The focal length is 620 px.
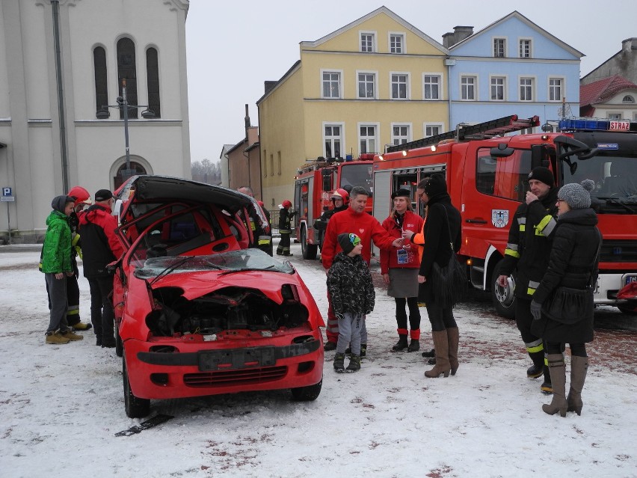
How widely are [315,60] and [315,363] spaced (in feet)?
94.8

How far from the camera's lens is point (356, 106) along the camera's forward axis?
32844 mm

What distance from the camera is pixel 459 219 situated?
20.3 feet

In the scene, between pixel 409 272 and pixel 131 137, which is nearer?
pixel 409 272

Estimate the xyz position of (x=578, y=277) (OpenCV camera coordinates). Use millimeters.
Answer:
(1977, 296, 4691)

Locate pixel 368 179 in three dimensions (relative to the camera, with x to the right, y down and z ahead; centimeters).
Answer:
(136, -161, 1662)

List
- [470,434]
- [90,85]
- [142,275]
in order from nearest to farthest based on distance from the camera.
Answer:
1. [470,434]
2. [142,275]
3. [90,85]

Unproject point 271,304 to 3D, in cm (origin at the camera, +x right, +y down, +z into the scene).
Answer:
(-41, 57, 545)

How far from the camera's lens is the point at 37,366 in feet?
21.4

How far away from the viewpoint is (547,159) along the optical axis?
7973 millimetres

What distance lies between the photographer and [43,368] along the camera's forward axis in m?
6.45

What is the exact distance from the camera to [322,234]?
1493 cm

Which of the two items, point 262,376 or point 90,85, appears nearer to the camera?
point 262,376

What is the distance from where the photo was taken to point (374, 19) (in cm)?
3278

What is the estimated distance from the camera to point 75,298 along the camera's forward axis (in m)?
8.17

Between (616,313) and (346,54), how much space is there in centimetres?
2556

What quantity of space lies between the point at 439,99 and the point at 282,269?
30135 millimetres

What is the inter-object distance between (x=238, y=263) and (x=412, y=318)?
2319 mm

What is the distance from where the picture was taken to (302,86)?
32094 mm

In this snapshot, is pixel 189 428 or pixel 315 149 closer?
pixel 189 428

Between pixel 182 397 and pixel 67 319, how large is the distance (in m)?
3.92

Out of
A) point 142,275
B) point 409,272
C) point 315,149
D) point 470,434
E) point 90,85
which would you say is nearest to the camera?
point 470,434

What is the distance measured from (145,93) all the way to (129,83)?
2.50 feet
